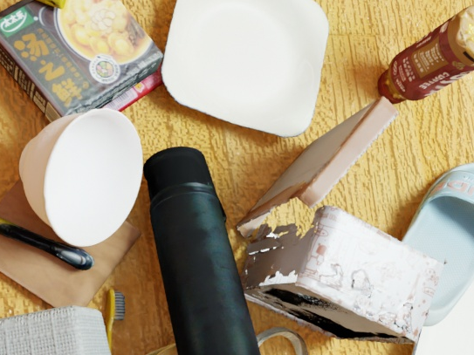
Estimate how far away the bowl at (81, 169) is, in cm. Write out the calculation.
Edges: (81, 113), (81, 248)
True size ≈ 11.5 cm
Size in the image = 248 - 113 = 135 px
Focal length ≈ 800 px
Depth = focal length × true size / size in the image = 800 × 11.5 / 135 = 68.1 cm
